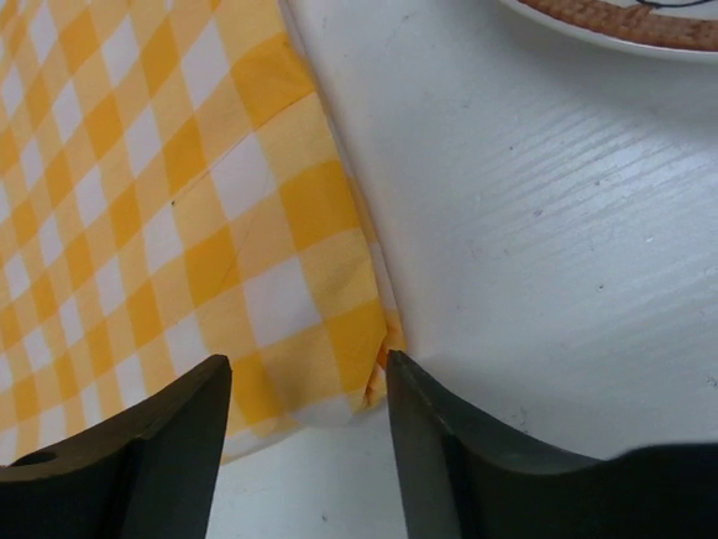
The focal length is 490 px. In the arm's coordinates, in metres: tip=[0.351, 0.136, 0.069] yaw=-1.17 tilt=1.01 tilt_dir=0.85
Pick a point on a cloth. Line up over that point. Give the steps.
Cloth: pixel (145, 209)
Going straight down, the gripper lands at: (346, 355)
Error right in the image ≈ -0.113 m
Error up in the image ≈ 0.062 m
Image right, in the arm's axes = (cos(yaw), sin(yaw)) = (cos(-1.17), sin(-1.17)) = (0.390, -0.921)
Image up, in the arm's axes = (-sin(yaw), cos(yaw)) = (0.921, 0.390)
Move = error right * image right + error up * image up = -0.113 * (0.390, -0.921) + 0.062 * (0.921, 0.390) = (0.013, 0.128) m
Target = tip + move = (0.351, 0.136) + (0.013, 0.128) = (0.364, 0.264) m
Length of the move = sqrt(0.013^2 + 0.128^2) = 0.129 m
Lined up already (within 0.02 m)? 0.129 >= 0.02, so no
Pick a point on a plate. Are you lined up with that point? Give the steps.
Plate: pixel (675, 30)
Going straight down, the gripper lands at: (346, 355)
Error right in the image ≈ 0.092 m
Error up in the image ≈ 0.076 m
Image right, in the arm's axes = (cos(yaw), sin(yaw)) = (cos(-1.17), sin(-1.17)) = (0.390, -0.921)
Image up, in the arm's axes = (-sin(yaw), cos(yaw)) = (0.921, 0.390)
Move = error right * image right + error up * image up = 0.092 * (0.390, -0.921) + 0.076 * (0.921, 0.390) = (0.106, -0.055) m
Target = tip + move = (0.351, 0.136) + (0.106, -0.055) = (0.457, 0.081) m
Length of the move = sqrt(0.106^2 + (-0.055)^2) = 0.119 m
Lined up (within 0.02 m)? 0.119 >= 0.02, so no
